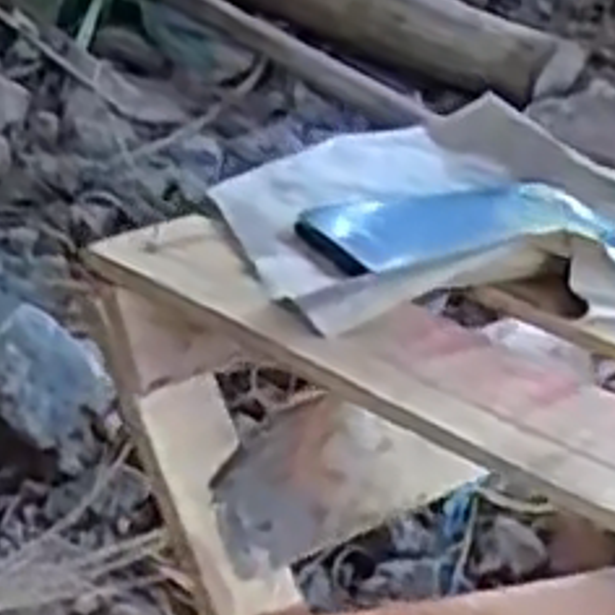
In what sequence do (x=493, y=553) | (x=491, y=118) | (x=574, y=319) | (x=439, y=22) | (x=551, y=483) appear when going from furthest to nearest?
(x=439, y=22)
(x=493, y=553)
(x=491, y=118)
(x=574, y=319)
(x=551, y=483)

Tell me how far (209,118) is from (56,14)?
0.249 meters

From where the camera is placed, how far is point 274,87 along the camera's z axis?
1506mm

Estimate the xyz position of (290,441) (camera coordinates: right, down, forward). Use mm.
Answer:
(-8, 65, 721)

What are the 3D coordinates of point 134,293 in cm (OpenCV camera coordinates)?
(-7.9, -0.7, 67.5)

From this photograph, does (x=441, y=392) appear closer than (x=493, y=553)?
Yes

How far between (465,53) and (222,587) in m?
0.876

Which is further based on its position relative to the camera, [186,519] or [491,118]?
[491,118]

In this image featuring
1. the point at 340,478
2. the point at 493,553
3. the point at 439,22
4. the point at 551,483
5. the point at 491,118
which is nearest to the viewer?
the point at 551,483

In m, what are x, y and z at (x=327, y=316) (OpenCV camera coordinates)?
(0.008, 0.004, 0.613)

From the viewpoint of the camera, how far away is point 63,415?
1036mm

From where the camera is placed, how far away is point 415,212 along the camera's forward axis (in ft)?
2.478

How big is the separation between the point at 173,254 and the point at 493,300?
14.8cm

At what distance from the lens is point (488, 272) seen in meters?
0.677

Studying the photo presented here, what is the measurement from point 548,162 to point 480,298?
0.145 m

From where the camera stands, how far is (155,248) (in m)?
0.690

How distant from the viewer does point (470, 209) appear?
759 millimetres

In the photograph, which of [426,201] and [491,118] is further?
[491,118]

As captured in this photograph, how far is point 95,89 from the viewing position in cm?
146.0

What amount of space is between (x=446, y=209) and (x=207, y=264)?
13.9cm

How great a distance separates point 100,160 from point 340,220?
675mm

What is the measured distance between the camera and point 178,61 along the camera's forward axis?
159.4 cm

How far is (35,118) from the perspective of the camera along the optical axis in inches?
55.68
